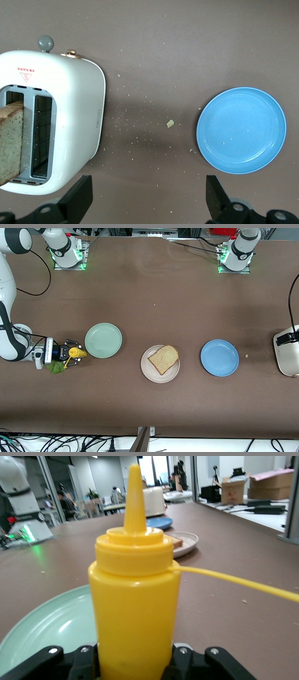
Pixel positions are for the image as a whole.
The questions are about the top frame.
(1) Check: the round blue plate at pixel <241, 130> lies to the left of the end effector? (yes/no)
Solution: No.
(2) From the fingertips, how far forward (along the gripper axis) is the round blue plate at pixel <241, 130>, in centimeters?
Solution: 28.1cm or so.
